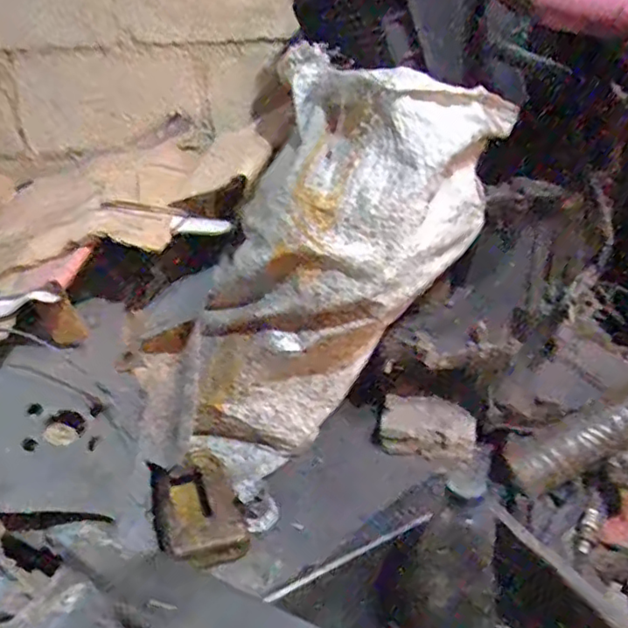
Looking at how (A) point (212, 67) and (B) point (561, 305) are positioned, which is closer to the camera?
(B) point (561, 305)

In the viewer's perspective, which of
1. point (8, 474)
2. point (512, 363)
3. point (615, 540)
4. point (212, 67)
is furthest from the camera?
point (212, 67)

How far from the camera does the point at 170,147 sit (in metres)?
1.128

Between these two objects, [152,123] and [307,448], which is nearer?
[307,448]

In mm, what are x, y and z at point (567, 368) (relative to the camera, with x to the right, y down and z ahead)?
(410, 89, 985)

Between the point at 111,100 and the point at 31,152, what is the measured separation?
242mm

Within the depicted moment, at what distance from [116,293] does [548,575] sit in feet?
2.295

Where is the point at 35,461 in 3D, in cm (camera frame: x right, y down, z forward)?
(-36.8, 19.5, 80.4)

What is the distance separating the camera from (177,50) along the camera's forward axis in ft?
3.673

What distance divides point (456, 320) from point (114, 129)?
0.756m

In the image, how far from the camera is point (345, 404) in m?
1.109

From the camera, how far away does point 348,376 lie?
1012mm

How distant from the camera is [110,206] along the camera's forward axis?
912 mm

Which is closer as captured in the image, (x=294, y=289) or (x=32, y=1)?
(x=294, y=289)

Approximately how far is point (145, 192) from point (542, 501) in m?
0.811

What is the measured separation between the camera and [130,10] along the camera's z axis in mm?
1083

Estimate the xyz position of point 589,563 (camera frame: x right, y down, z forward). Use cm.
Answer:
(40.8, 36.9, 89.8)

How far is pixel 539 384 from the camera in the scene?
996 millimetres

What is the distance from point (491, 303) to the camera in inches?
39.26

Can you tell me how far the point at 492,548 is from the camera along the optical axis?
0.576 metres

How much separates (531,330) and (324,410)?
0.366 m

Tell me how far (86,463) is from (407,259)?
20.14 inches

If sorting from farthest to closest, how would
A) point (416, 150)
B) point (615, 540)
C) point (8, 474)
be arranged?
1. point (615, 540)
2. point (8, 474)
3. point (416, 150)
